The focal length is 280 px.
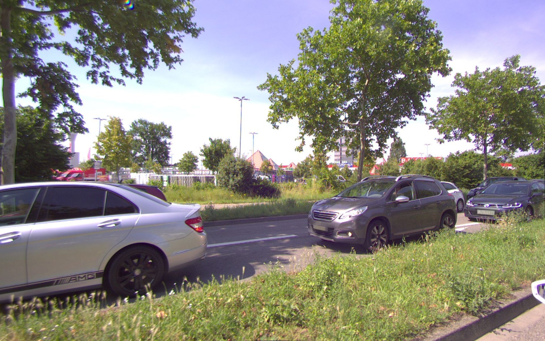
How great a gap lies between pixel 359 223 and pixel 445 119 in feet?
69.5

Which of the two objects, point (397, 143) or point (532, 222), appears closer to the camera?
point (532, 222)

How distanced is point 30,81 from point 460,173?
44.3 metres

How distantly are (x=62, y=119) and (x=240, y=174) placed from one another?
11.1 metres

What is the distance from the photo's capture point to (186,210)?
397 centimetres

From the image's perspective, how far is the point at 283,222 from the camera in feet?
31.6

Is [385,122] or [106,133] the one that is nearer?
[385,122]

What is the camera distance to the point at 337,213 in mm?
5611

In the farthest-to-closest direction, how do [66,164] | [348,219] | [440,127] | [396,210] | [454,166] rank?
1. [454,166]
2. [440,127]
3. [66,164]
4. [396,210]
5. [348,219]

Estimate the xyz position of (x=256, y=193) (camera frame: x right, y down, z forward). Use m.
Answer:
(-1.37, 1.53, 21.30)

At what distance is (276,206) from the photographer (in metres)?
12.2

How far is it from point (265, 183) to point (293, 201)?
27.8 feet

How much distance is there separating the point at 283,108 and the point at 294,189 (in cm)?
1050

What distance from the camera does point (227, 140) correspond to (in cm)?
4176

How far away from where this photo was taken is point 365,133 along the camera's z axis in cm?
1798

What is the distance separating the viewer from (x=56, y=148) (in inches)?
638

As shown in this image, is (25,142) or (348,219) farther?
(25,142)

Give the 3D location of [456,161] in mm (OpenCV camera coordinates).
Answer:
(22302, -1336, 34289)

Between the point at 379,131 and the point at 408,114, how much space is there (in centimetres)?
291

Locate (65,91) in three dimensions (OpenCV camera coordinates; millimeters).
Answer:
(-8741, -3230, 11675)

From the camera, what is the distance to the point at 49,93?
38.3ft

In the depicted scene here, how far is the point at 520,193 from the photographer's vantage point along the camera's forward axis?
31.0 ft

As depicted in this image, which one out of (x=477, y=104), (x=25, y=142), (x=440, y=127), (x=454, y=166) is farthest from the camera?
(x=454, y=166)
